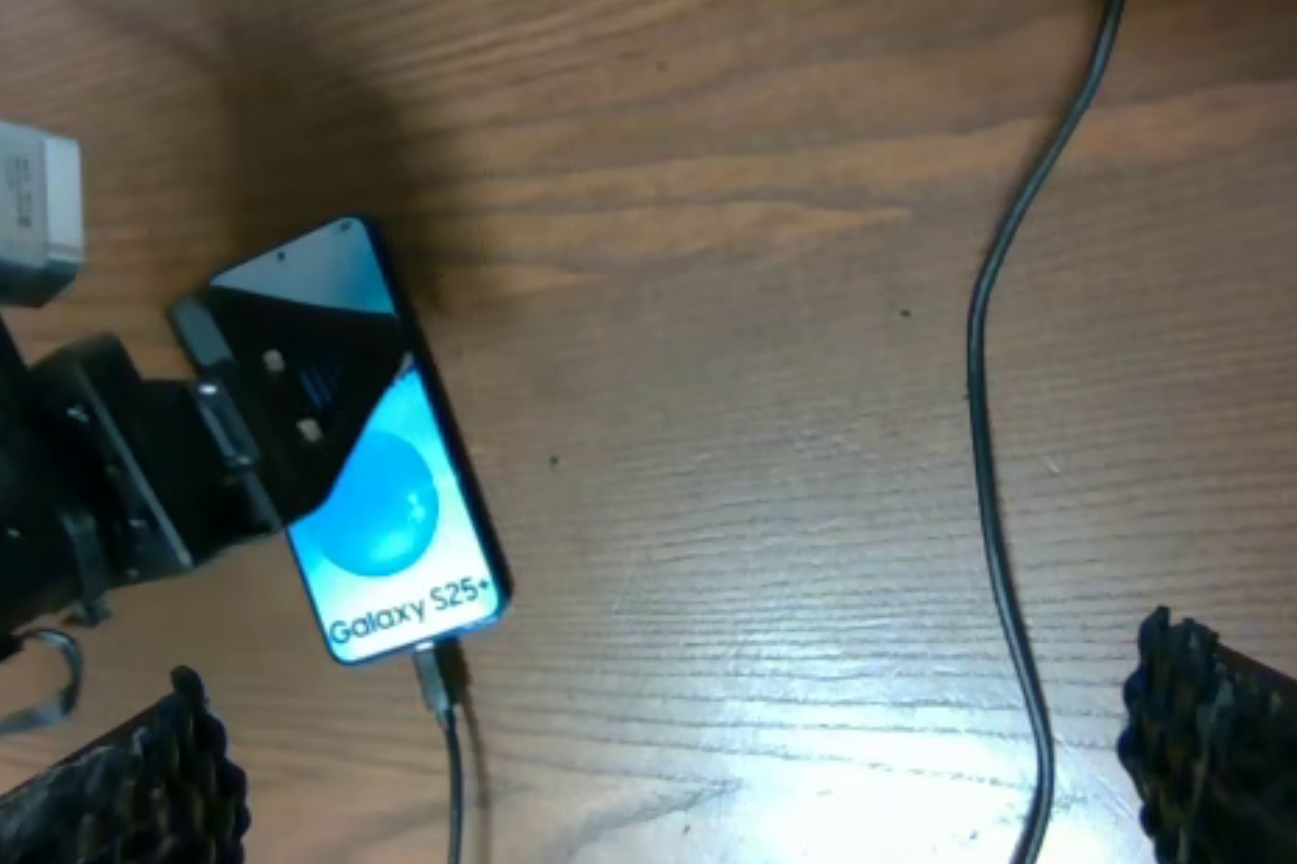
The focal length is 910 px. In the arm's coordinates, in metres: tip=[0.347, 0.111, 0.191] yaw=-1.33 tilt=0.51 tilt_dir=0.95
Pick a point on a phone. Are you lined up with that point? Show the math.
Phone: at (398, 555)
Going straight down, the gripper lands at: (874, 501)
Gap right in the picture ≈ -0.171 m
Gap up in the picture ≈ -0.028 m
Picture right, in the arm's axes = (cos(yaw), sin(yaw)) = (cos(-1.33), sin(-1.33)) = (0.238, -0.971)
Picture up, in the arm's axes = (-sin(yaw), cos(yaw)) = (0.971, 0.238)
Move = gap right × picture right + gap up × picture up = -0.171 × (0.238, -0.971) + (-0.028) × (0.971, 0.238) = (-0.068, 0.159) m
Goal = tip + move = (0.347, 0.111) + (-0.068, 0.159) = (0.279, 0.270) m
Distance to move = √((-0.068)² + 0.159²) = 0.173 m
Lined up (within 0.02 m)? 0.173 ≥ 0.02, so no
